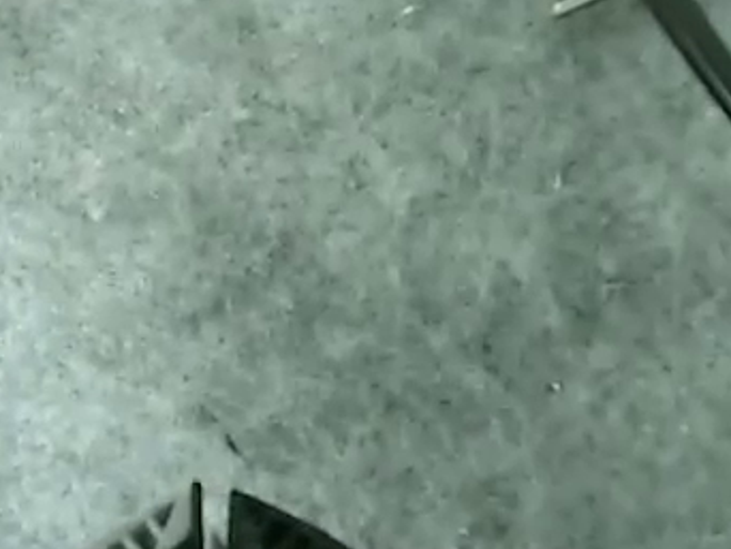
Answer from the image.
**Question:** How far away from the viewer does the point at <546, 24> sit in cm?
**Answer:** It's roughly 15 centimetres from the lens.

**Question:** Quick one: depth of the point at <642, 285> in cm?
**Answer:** The camera is 14 centimetres from the point at <642, 285>.

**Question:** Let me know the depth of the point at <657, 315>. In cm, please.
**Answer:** That's 14 centimetres.

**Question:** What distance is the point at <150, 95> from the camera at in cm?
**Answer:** It's about 15 centimetres away.

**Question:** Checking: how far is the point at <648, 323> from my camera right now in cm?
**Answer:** It's 14 centimetres away.

